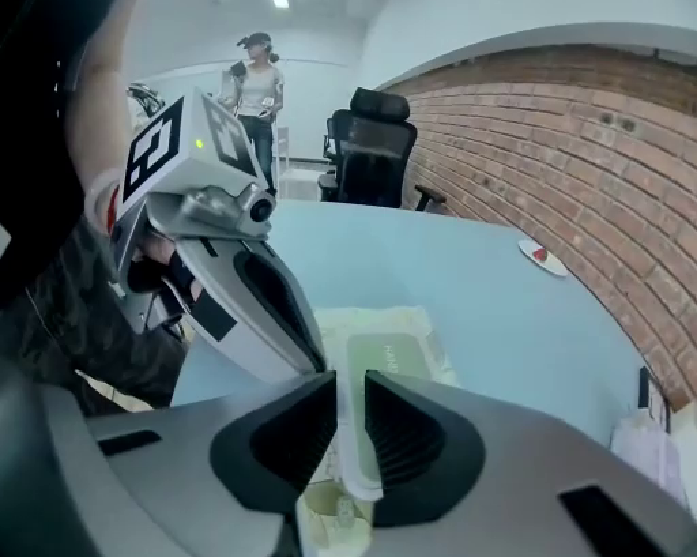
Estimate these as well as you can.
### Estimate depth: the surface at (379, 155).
I'd estimate 112.6 cm.

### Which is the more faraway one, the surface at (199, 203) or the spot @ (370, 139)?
The spot @ (370, 139), I'd say.

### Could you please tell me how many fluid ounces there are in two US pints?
32 fluid ounces

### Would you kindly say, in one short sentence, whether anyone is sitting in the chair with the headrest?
The chair is empty.

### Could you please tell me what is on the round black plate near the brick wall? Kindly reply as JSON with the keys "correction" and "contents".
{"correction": "The plate is white, not black.", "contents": "a small red item"}

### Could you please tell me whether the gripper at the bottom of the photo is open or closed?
Slightly open

